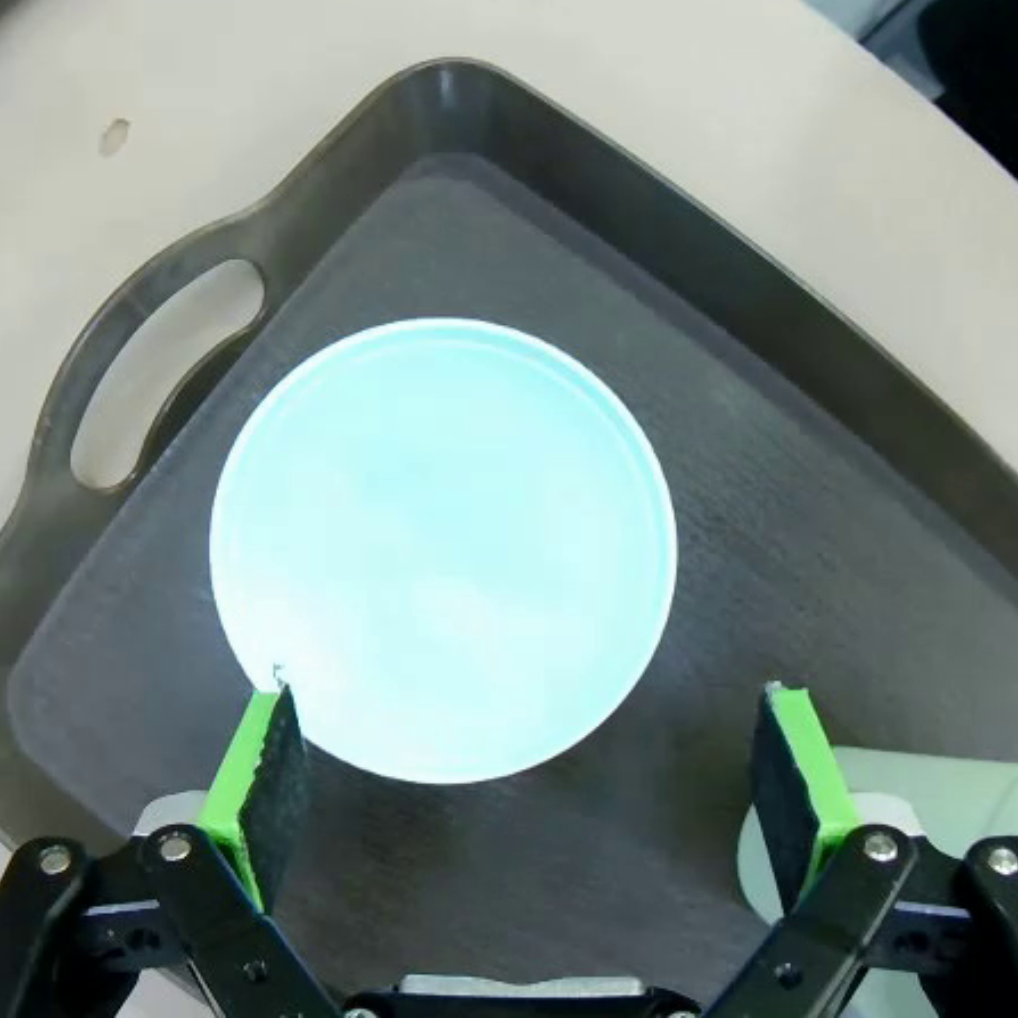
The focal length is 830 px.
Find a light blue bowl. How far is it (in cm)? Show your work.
Location: (445, 518)
Edge pixels: (280, 385), (608, 714)
Span in pixels = √((608 − 280)² + (714 − 385)²) = 465 px
Actual span ≈ 11.3 cm
Depth = focal length × actual span ÷ span in pixels = 830 × 11.3 ÷ 465 = 20.2 cm
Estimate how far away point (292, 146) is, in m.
0.267
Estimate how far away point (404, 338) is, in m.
0.201
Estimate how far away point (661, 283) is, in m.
0.273
